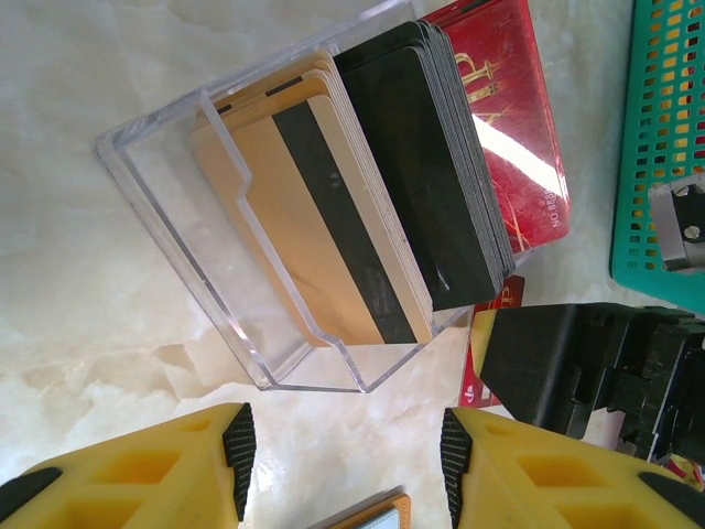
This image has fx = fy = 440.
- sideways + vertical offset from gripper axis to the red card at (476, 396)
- Right 0.078 m, then down 0.115 m.
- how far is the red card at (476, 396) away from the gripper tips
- Roughly 0.194 m.
